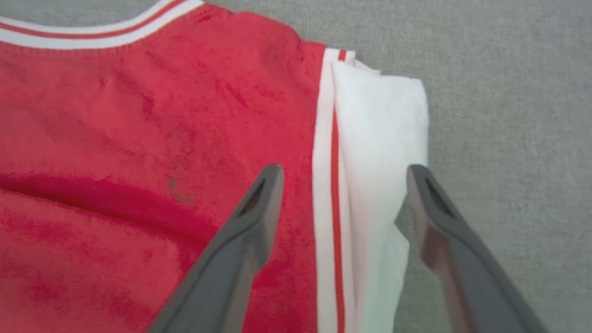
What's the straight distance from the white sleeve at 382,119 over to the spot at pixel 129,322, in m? 0.135 metres
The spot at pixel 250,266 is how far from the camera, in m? 0.082 metres
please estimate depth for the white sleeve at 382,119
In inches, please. 5.7 inches
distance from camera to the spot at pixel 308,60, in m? 0.168 metres
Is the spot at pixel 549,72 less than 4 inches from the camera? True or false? false
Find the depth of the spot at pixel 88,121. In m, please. 0.164 metres
